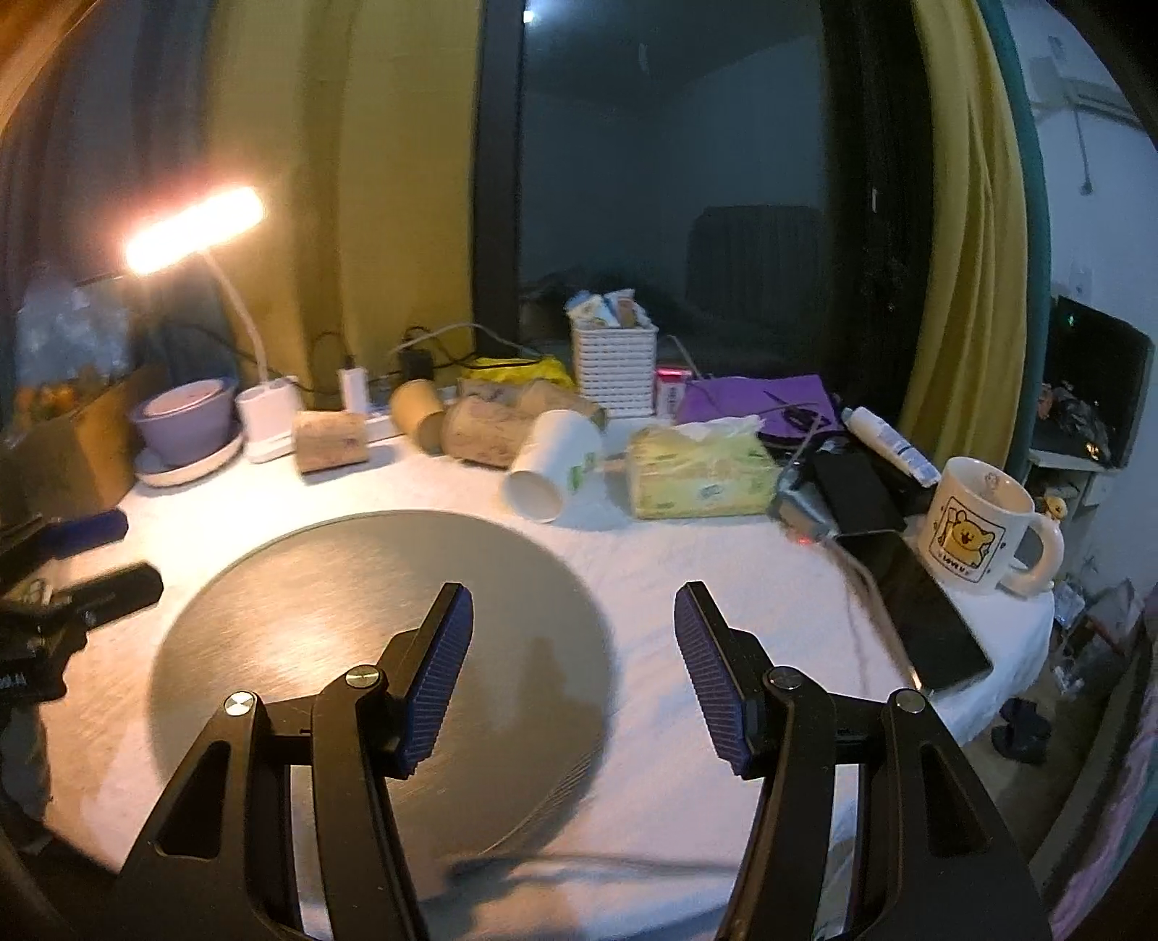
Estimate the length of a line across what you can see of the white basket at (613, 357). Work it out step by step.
Actual span ~ 9.9 cm
Edges: (576, 371), (654, 371)
Apparent span = 654 - 576 = 78 px
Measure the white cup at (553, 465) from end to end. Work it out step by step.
Actual span ~ 10.1 cm
Edges: (527, 517), (580, 414)
Apparent span = sqrt((580 - 527)**2 + (517 - 414)**2) = 116 px
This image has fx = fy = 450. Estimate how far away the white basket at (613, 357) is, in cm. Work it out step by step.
Depth = focal length * actual span / apparent span = 450 * 9.9 / 78 = 57.1 cm
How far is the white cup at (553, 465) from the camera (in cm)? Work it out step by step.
Depth = focal length * actual span / apparent span = 450 * 10.1 / 116 = 39.2 cm
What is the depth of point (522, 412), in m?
0.439
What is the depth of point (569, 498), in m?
0.354
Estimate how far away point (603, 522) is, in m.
0.365
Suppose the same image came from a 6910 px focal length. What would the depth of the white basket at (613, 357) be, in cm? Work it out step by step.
Depth = focal length * actual span / apparent span = 6910 * 9.9 / 78 = 877.0 cm
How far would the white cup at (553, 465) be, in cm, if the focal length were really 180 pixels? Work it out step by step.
Depth = focal length * actual span / apparent span = 180 * 10.1 / 116 = 15.7 cm
